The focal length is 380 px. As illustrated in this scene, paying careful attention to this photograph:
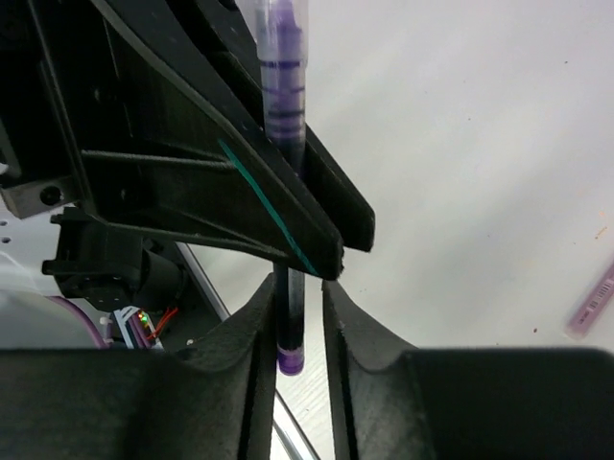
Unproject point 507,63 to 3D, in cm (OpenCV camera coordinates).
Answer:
(21.6, -17.8, 39.6)

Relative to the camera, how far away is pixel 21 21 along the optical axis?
0.09 metres

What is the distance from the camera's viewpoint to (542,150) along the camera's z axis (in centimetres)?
34.7

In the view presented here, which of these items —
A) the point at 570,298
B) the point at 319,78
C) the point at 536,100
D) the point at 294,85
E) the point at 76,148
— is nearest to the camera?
the point at 294,85

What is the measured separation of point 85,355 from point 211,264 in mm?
421

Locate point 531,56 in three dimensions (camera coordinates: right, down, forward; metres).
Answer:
(0.237, -0.183, 0.389)

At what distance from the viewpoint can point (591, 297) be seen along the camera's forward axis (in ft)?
0.93

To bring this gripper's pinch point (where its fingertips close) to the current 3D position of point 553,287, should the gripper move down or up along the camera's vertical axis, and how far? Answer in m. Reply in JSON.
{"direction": "down", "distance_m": 0.025}

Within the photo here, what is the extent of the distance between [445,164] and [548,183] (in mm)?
92

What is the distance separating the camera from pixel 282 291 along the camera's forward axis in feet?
0.38

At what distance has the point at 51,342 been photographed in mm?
497

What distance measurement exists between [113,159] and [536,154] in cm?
36.6

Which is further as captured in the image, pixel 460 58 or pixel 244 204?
pixel 460 58

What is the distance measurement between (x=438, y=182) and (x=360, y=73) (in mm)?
190

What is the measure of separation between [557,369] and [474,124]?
401 millimetres

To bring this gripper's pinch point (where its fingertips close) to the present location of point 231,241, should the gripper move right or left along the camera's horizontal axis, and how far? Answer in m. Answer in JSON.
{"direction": "left", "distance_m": 0.018}

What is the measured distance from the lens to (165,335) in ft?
1.38

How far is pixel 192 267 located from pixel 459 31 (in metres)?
0.42

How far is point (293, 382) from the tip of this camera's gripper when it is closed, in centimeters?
24.0

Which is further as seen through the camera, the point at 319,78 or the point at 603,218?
the point at 319,78

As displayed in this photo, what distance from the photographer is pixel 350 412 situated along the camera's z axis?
0.184 feet

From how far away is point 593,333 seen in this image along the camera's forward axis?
0.28 metres

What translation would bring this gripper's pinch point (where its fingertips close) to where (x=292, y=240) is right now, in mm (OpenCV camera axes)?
(-1, -18, -56)

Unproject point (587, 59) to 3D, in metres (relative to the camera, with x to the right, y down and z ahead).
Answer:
(0.277, -0.168, 0.364)

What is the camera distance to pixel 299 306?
11.9 centimetres

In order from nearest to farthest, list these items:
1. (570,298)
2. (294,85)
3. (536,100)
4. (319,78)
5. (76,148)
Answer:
(294,85) → (76,148) → (570,298) → (536,100) → (319,78)

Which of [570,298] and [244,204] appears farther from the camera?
[570,298]
